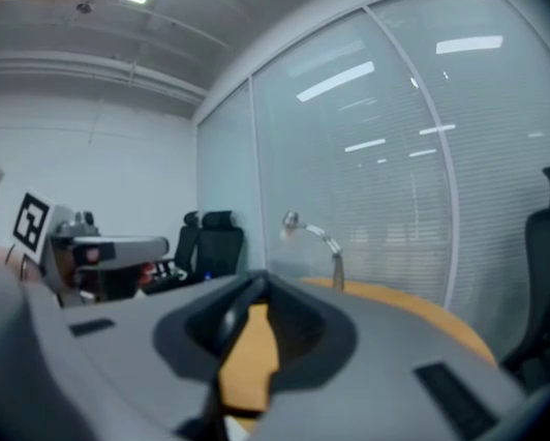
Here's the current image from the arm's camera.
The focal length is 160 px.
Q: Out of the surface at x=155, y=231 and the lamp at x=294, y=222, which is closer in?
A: The lamp at x=294, y=222.
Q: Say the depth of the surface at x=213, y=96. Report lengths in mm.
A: ~1472mm.
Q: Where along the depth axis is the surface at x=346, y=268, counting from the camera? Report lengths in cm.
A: ~78.4cm.
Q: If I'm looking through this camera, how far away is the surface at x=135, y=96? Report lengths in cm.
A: ~122.4cm.
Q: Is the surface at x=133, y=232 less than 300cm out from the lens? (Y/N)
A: Y.
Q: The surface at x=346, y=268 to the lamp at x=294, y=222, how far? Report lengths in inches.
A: ~18.3in.
